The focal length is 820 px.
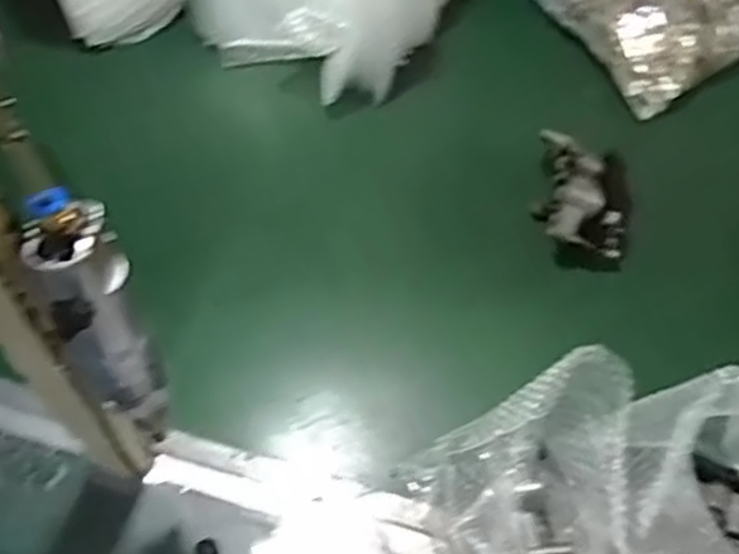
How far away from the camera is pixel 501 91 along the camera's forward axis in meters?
0.774

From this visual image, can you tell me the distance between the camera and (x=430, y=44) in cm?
81.1

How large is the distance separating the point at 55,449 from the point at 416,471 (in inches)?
10.55

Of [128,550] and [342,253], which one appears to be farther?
[342,253]

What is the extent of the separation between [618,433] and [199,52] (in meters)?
0.545

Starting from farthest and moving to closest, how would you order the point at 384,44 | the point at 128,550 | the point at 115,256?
the point at 384,44
the point at 128,550
the point at 115,256

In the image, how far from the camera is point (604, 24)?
0.774 m

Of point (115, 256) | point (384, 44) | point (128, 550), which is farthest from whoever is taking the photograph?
point (384, 44)

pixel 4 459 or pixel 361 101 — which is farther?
pixel 361 101

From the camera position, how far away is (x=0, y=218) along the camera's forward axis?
344 millimetres

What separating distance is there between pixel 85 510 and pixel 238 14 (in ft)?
1.490

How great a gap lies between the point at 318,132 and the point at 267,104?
0.056 m

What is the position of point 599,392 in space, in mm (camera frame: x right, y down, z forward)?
(141, 71, 513)

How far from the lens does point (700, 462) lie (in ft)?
1.784

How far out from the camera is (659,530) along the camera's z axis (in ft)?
1.589

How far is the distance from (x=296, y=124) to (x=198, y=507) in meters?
0.370

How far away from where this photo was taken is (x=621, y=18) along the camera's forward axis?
0.760 metres

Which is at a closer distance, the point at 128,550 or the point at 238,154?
the point at 128,550

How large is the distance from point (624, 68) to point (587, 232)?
19.7 centimetres

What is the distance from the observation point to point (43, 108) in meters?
0.776

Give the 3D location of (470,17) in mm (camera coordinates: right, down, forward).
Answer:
(100, -260, 827)

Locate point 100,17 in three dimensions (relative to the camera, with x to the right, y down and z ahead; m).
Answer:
(-0.254, -0.245, 0.768)

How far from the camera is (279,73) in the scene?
790 mm
